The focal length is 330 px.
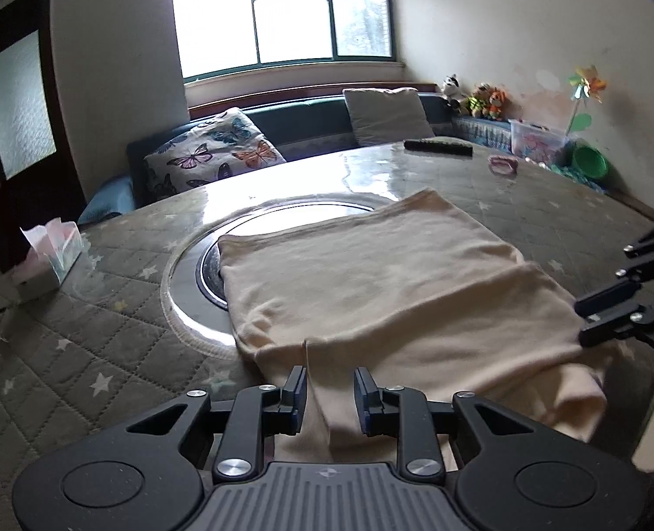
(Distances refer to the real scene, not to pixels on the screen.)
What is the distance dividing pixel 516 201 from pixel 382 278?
0.297 meters

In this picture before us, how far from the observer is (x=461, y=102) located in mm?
2167

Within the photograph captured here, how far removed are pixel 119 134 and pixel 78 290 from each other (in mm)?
1714

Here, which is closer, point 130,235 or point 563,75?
point 130,235

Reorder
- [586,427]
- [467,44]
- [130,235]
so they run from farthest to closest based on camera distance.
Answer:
[467,44], [130,235], [586,427]

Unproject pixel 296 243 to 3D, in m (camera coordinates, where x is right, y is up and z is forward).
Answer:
(-0.033, 0.024, 0.353)

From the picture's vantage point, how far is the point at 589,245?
31.1 cm

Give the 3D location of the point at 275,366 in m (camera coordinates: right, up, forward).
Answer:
(-0.032, -0.062, 0.190)

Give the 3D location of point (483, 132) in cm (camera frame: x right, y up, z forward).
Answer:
(112.1, 99.4, 202.3)

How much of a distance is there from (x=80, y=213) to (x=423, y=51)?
306.4 cm

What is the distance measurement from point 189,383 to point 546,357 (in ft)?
0.792

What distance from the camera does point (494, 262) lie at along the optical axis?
28.5 cm

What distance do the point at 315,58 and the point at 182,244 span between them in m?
2.837

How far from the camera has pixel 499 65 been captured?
1.835 metres

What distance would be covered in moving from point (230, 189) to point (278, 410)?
51.0 cm

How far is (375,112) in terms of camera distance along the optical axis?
6.406 ft

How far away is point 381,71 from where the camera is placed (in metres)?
2.701

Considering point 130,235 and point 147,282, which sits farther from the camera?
point 130,235

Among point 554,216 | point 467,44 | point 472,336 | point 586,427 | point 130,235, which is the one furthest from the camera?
point 467,44

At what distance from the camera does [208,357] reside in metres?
0.221

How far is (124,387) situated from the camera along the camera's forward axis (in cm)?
19.7

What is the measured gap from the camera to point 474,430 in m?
0.066

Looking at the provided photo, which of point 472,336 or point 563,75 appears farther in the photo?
point 563,75
